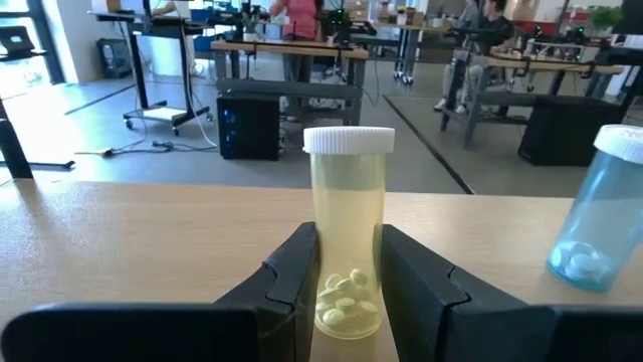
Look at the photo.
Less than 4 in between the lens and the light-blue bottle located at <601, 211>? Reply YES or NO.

NO

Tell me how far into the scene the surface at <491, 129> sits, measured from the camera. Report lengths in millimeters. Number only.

3645

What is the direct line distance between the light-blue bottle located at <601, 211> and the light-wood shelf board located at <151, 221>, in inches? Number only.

7.4

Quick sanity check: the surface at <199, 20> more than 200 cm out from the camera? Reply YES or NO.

YES

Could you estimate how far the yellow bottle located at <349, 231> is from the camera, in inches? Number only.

3.8

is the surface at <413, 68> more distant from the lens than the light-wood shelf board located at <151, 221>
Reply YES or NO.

YES

